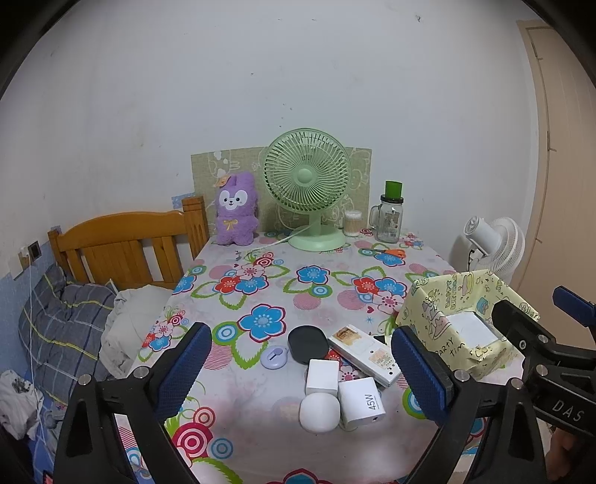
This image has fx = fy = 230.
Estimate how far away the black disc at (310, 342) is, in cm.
33.0
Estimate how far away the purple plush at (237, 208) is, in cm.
68.4
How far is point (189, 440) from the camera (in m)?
0.182
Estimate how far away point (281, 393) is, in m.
0.258
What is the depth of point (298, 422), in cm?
22.0
